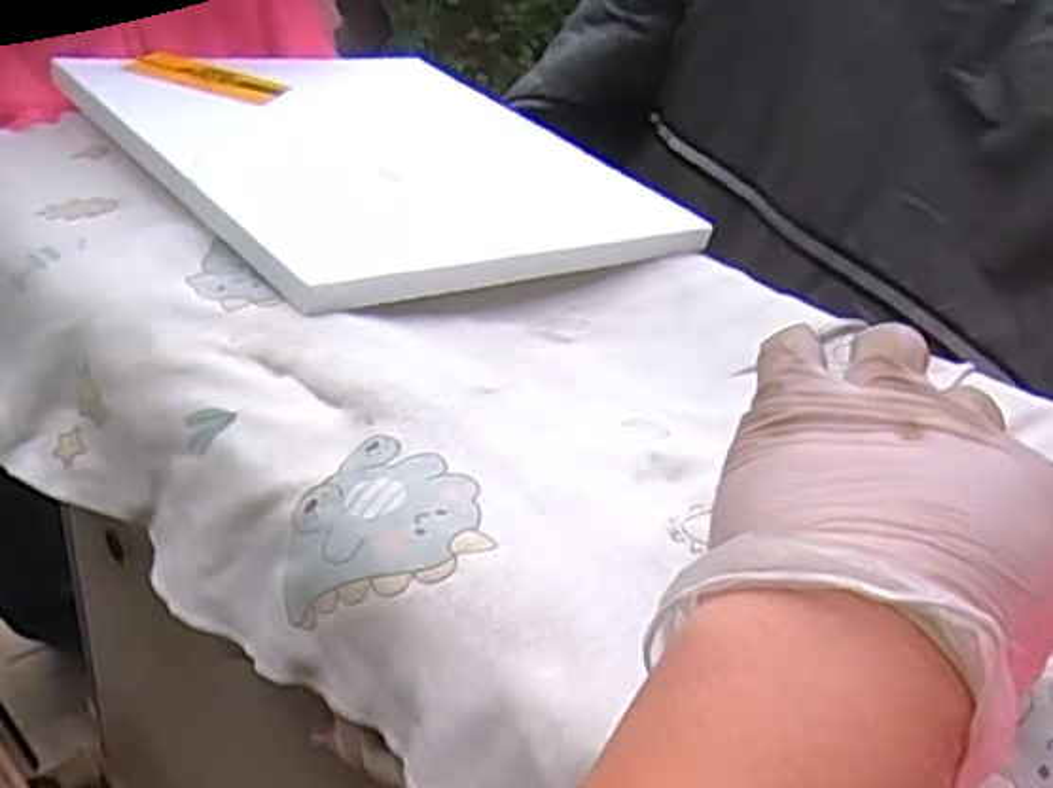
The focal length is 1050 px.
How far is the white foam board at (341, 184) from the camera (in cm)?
60.4
